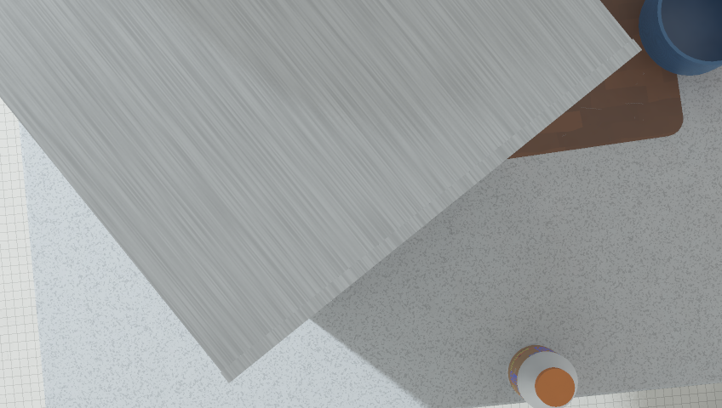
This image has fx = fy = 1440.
(1) Taking 60 cm as the threshold, is point (693,48) beyond it from the camera?
Solution: yes
(2) ok so point (318,303) and the bottle at (541,376), which one is further away from the camera in this shot
Answer in a sentence.
Solution: Of point (318,303) and the bottle at (541,376), the camera is farther from the bottle at (541,376).
(3) Which is the closer of the two, point (652,8) or point (353,186)? Answer in a sentence.
Solution: Between point (353,186) and point (652,8), the nearer to the camera turns out to be point (353,186).
(4) quick check: point (615,182) or point (220,208) closer to cam? Answer in a sentence.
Solution: Checking point (615,182) against point (220,208), the one with less depth is point (220,208).
